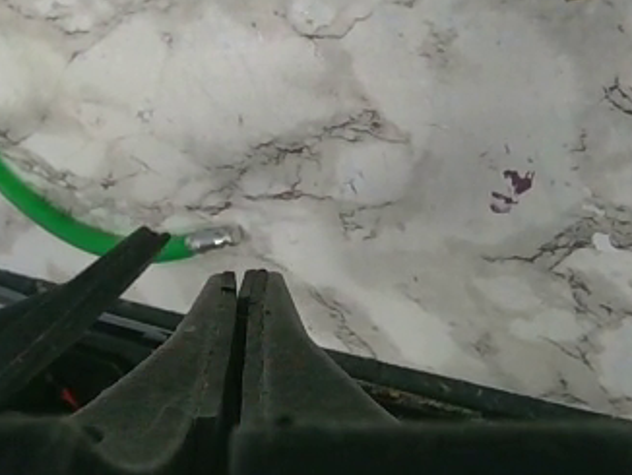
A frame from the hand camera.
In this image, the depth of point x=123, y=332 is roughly 46.1cm.
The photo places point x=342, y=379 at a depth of 9.4cm.
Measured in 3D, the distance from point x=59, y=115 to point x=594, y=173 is 26.9cm.
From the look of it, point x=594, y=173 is 24.6cm from the camera.
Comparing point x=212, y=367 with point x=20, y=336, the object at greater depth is point x=20, y=336.
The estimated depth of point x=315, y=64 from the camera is 28.6cm.
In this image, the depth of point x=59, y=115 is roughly 39.0cm.
